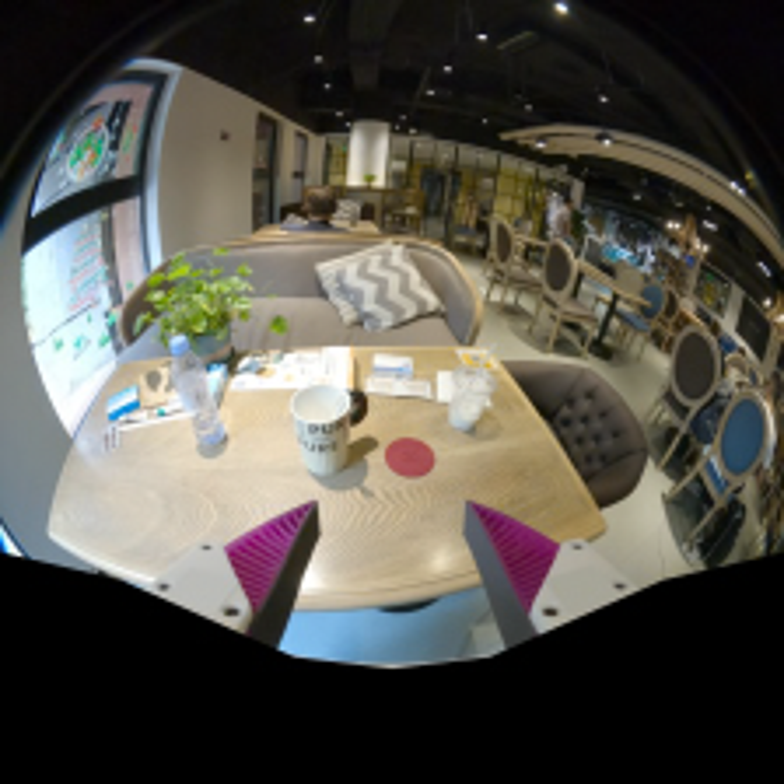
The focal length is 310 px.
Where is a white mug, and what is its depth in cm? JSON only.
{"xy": [323, 435], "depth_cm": 41.5}
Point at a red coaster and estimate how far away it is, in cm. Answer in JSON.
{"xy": [411, 456], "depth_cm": 53.5}
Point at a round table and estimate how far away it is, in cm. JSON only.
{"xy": [211, 519], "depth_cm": 37.9}
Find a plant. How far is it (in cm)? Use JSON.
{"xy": [197, 316], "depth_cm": 54.0}
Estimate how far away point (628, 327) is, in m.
2.383
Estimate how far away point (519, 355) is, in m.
2.335
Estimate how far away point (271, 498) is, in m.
0.432
